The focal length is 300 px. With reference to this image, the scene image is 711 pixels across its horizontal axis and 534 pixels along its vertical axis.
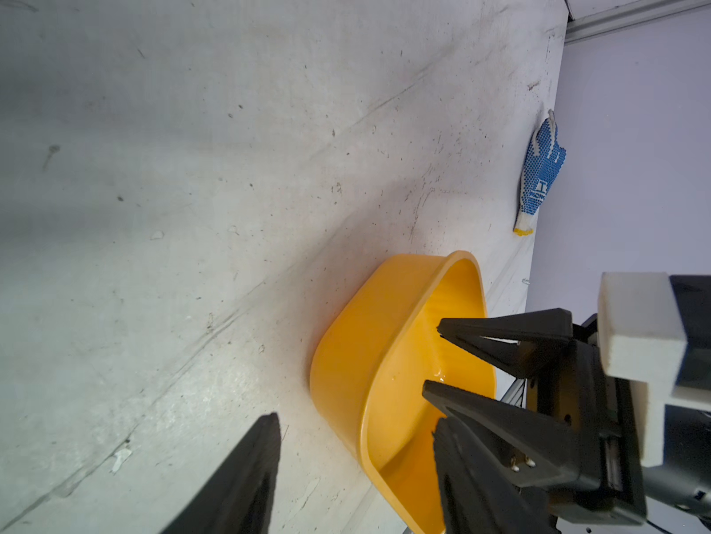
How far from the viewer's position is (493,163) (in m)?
0.398

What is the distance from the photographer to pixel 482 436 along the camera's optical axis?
18.6 centimetres

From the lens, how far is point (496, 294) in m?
0.495

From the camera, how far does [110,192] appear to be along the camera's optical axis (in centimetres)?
12.1

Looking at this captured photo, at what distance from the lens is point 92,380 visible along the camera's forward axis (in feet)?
0.418

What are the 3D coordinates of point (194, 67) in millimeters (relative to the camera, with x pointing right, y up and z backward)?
(-72, 83, -134)

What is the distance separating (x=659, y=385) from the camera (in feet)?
0.357

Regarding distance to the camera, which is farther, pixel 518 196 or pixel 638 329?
pixel 518 196

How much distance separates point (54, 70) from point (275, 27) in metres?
0.098

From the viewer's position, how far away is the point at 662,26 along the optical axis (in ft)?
1.676

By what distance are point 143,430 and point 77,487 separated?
0.089 feet

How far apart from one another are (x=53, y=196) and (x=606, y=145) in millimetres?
778

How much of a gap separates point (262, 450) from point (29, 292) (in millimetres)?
104

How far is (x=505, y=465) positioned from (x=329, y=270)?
0.159 metres

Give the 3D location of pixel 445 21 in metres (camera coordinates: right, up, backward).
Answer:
(0.081, 0.207, -0.266)

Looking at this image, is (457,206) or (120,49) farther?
(457,206)

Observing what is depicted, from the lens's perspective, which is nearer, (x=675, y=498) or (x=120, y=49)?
(x=120, y=49)

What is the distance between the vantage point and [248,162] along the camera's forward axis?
158 millimetres

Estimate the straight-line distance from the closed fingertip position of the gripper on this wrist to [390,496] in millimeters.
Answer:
133

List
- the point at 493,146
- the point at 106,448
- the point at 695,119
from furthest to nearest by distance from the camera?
the point at 695,119
the point at 493,146
the point at 106,448

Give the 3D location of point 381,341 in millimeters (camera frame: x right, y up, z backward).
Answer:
(15, -41, -176)

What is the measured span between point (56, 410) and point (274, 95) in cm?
16.4

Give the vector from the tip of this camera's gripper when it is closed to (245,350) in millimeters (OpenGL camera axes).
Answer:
(-66, 4, -80)

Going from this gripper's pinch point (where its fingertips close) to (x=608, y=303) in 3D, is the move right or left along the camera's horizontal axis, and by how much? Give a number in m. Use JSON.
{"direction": "right", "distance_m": 0.094}

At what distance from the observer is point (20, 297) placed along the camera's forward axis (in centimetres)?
10.8

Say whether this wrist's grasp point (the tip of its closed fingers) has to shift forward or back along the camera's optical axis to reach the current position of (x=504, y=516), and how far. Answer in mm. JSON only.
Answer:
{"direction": "back", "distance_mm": 36}

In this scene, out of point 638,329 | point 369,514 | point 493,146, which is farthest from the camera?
point 493,146
